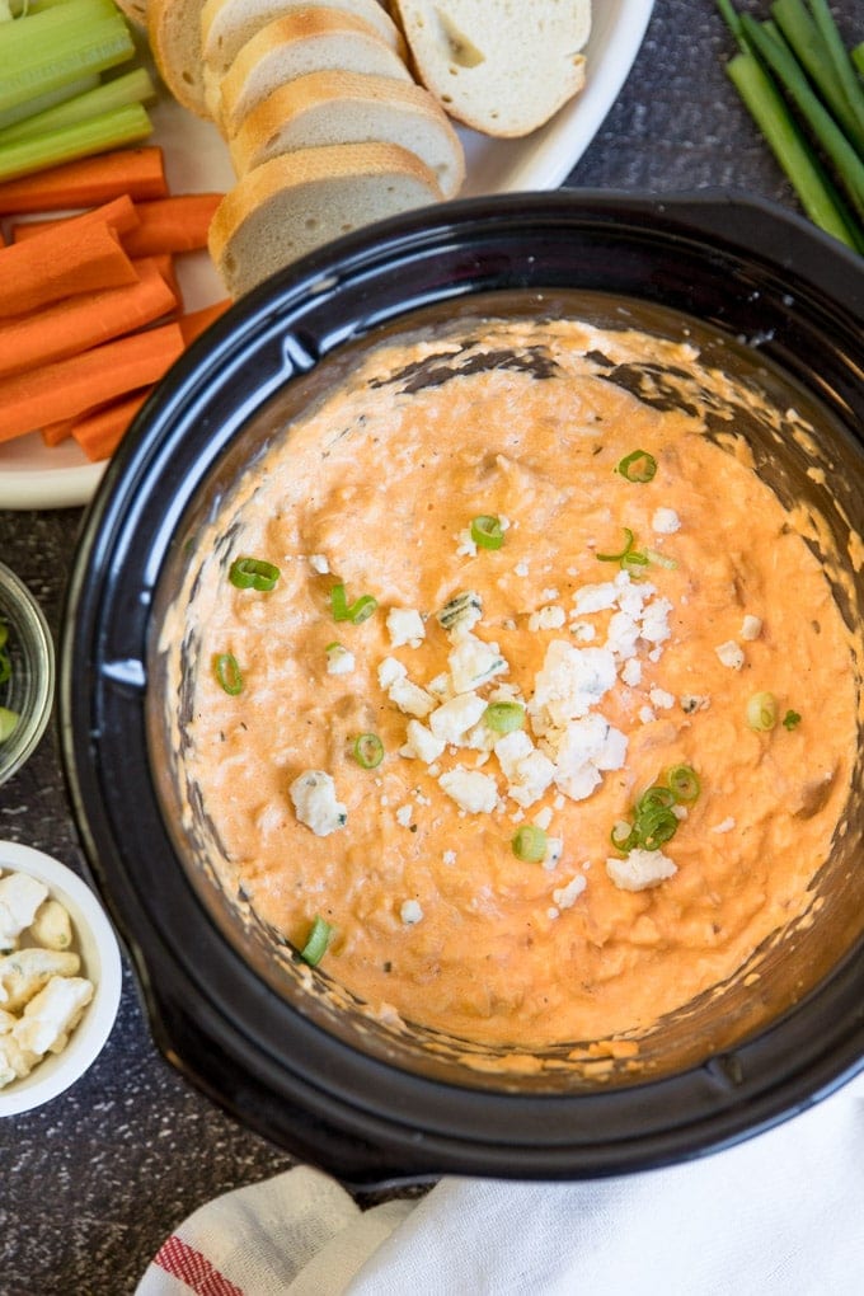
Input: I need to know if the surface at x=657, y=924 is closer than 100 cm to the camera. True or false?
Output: true
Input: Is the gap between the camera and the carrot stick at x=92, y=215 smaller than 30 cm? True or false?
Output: false
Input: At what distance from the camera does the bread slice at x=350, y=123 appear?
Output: 61.8 cm
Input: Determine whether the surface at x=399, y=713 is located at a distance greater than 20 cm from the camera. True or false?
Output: true
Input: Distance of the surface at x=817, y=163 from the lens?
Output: 67.1 cm
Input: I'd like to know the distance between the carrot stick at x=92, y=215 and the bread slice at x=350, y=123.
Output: 9.2 cm
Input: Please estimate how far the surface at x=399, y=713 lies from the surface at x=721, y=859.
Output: 10.0 cm
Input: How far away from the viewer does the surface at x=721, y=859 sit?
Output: 59.1 cm
